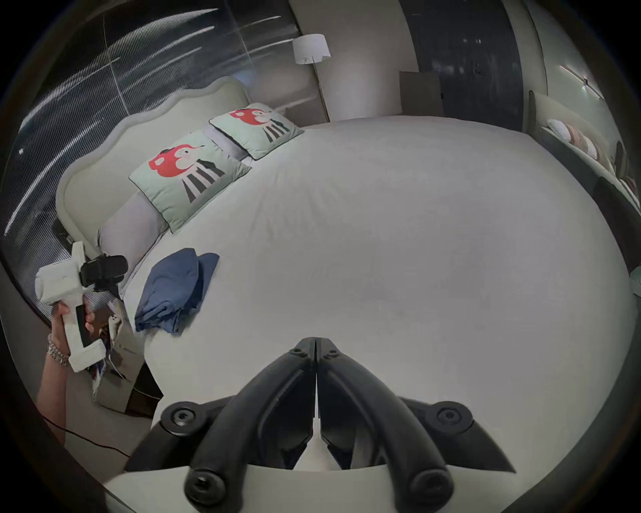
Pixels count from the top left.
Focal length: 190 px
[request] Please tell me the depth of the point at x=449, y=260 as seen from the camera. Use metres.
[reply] 0.217 m.
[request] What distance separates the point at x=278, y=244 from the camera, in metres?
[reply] 0.336 m.
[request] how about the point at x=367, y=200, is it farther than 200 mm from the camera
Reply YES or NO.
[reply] YES.
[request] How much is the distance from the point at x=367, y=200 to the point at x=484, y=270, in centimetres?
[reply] 24.0 cm.
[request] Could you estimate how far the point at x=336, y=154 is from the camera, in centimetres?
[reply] 57.5 cm.
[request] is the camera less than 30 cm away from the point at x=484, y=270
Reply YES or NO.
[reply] YES.
